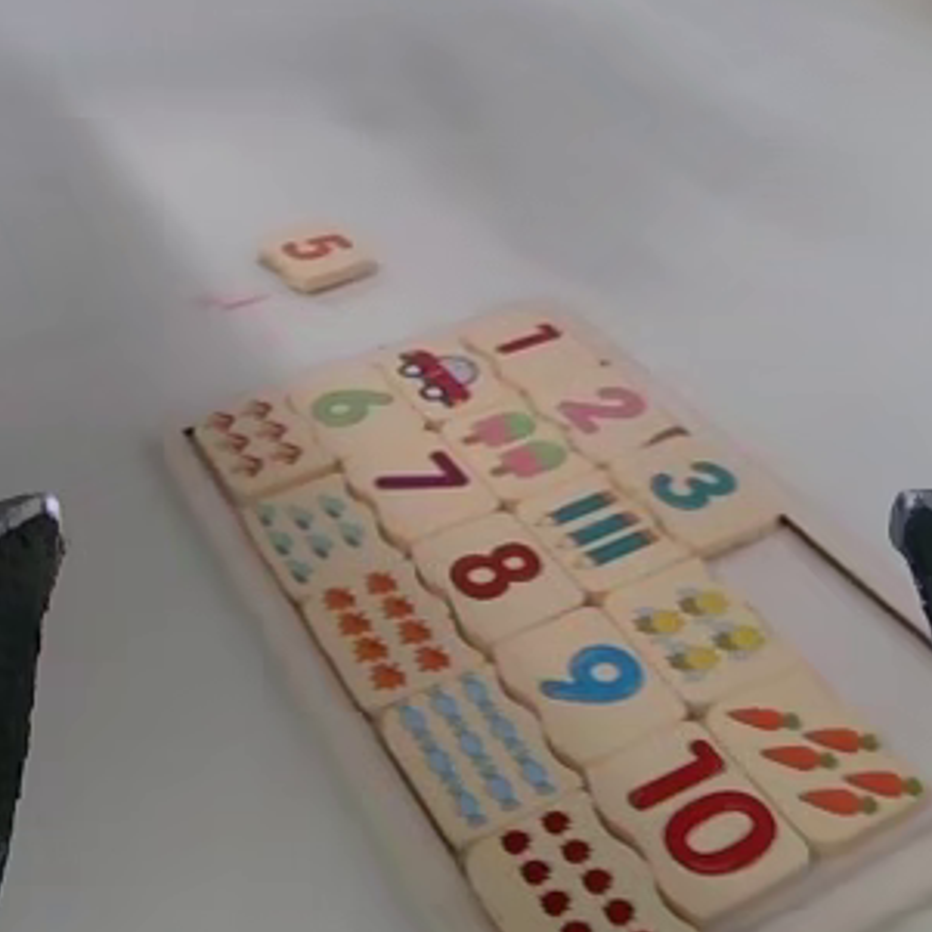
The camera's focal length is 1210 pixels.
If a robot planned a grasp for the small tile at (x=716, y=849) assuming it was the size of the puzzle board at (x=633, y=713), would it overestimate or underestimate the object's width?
Overestimate.
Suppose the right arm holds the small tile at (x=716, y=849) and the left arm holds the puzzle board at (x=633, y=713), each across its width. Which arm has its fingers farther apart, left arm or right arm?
Left arm.
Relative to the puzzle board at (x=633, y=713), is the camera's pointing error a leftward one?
Yes.
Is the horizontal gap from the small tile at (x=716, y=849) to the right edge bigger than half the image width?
No.
